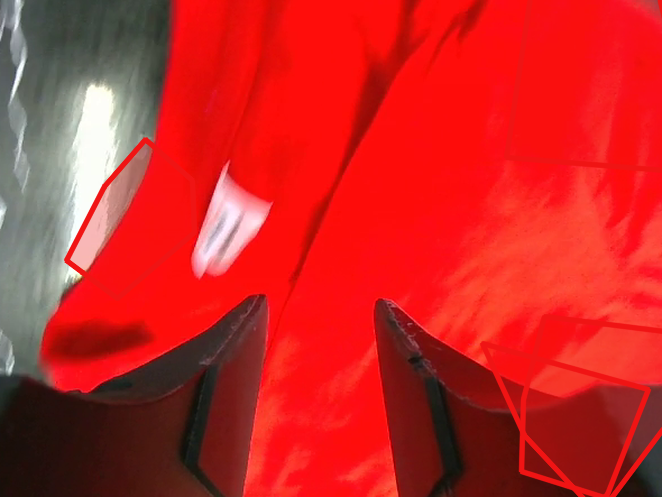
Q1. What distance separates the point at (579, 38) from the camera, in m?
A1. 0.165 m

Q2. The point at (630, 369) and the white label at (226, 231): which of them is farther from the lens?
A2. The point at (630, 369)

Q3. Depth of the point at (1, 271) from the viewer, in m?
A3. 0.145 m

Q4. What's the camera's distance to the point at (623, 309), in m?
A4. 0.241 m

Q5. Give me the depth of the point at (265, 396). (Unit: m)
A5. 0.197 m

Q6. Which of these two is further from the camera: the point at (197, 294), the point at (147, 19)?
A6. The point at (197, 294)

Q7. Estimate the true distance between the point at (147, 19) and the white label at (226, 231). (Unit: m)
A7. 0.066 m

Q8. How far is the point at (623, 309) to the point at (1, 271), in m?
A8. 0.291 m

